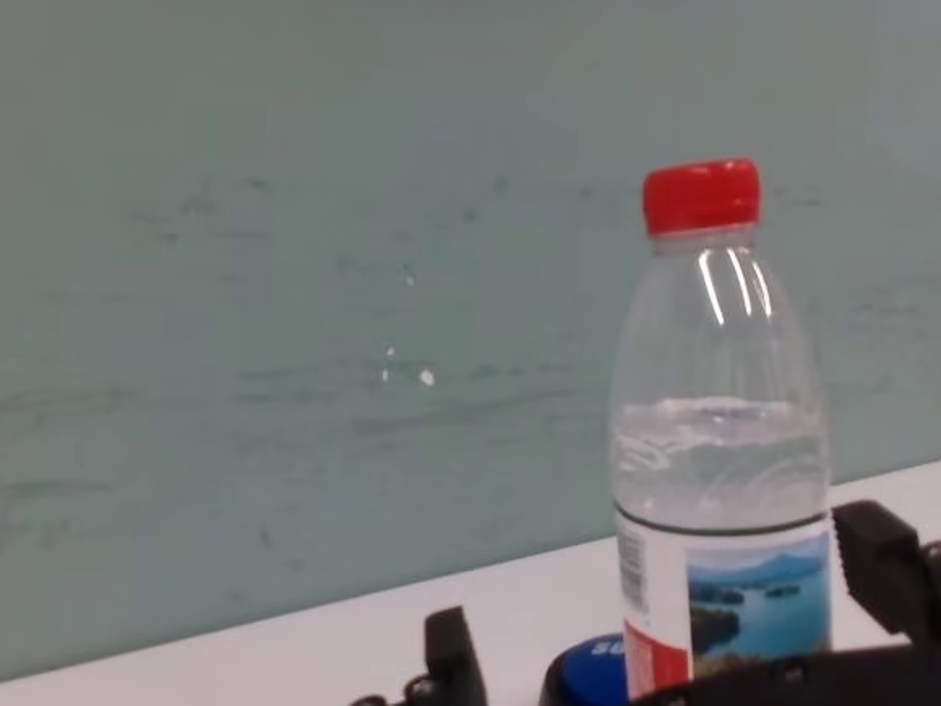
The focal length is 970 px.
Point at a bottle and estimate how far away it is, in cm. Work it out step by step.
Position in the image: (719, 447)
Opposite edges: (610, 434), (825, 418)
Span in pixels = sqrt((825 - 610)**2 + (434 - 418)**2) = 216 px
Actual span ~ 6.1 cm
Distance from the camera = focal length * actual span / span in pixels = 970 * 6.1 / 216 = 27.4 cm
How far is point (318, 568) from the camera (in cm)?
56.4
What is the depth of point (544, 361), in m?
0.60
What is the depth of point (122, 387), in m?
0.50
